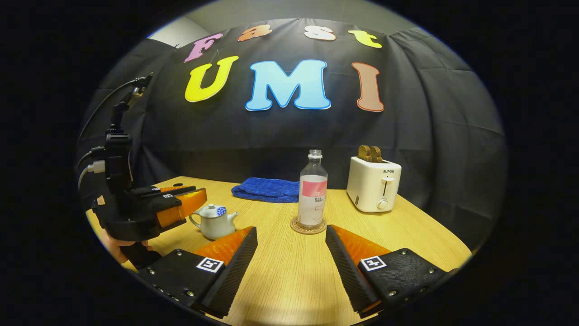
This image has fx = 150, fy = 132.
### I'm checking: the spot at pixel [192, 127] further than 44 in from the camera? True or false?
false

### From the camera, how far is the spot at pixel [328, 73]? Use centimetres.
Looks like 48.7 cm.

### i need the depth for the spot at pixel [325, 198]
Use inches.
It's 11.2 in away.

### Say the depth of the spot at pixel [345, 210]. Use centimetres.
Approximately 38.7 cm.

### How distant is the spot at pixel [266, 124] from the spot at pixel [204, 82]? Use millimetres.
They're about 441 mm apart.

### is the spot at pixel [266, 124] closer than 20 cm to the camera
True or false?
false

